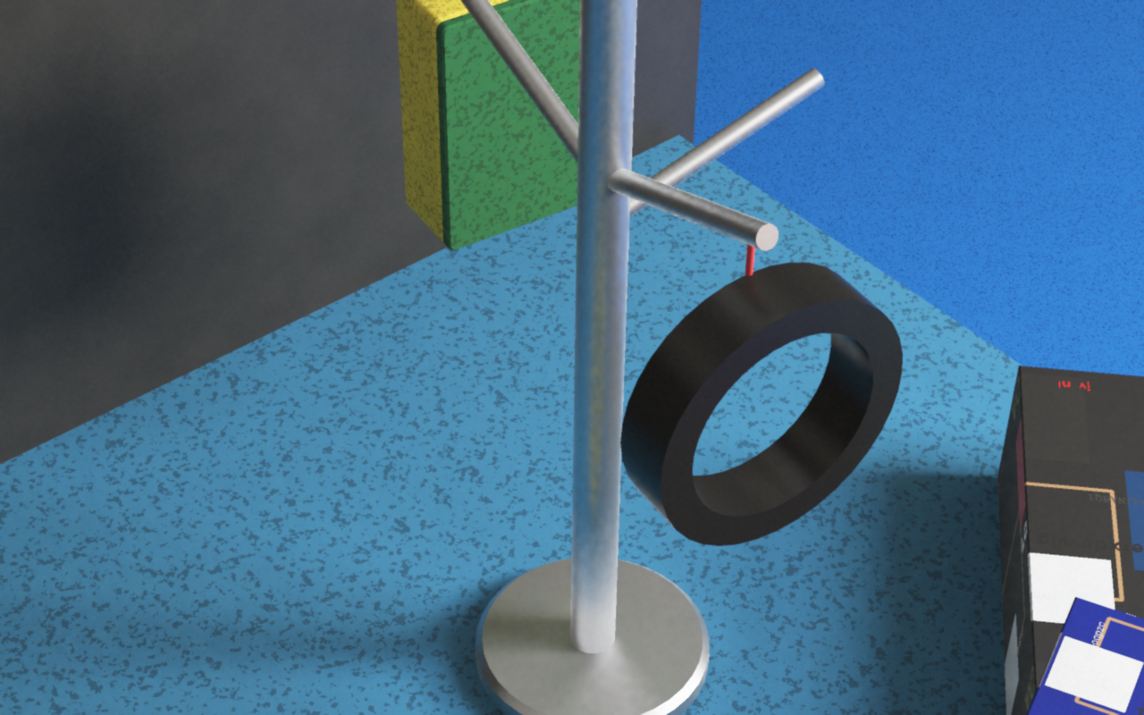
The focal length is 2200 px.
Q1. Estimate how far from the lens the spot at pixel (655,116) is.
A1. Around 124.2cm

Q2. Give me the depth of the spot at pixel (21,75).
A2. Around 94.2cm

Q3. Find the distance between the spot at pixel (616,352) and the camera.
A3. Around 83.7cm

